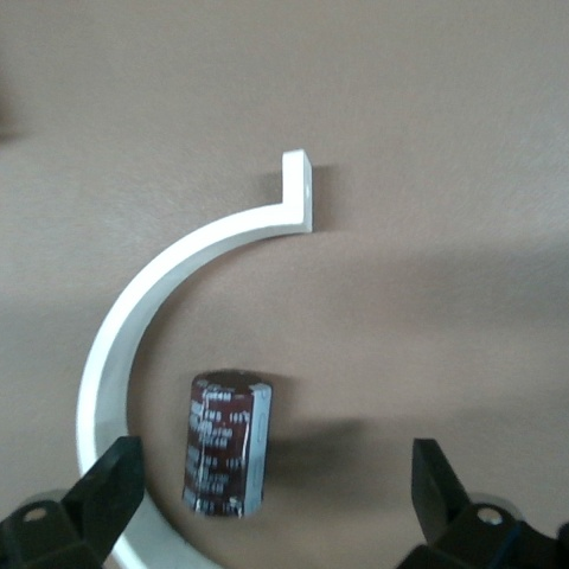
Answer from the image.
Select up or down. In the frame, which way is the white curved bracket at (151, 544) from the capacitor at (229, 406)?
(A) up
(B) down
(B)

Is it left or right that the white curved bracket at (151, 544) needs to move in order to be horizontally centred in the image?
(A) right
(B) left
(A)

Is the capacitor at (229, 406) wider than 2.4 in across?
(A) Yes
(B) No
(B)

